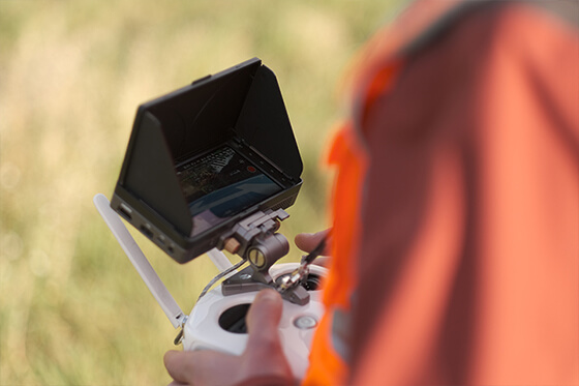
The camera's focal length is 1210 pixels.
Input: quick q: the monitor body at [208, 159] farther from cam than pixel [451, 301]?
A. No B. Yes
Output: B
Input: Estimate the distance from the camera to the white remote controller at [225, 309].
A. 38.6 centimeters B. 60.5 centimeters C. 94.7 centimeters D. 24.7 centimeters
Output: C
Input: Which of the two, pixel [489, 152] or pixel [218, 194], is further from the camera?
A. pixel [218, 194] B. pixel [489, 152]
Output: A
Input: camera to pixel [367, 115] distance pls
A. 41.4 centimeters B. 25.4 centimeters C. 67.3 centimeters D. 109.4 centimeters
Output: C
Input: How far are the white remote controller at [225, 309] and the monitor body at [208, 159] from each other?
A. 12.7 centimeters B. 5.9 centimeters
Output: A
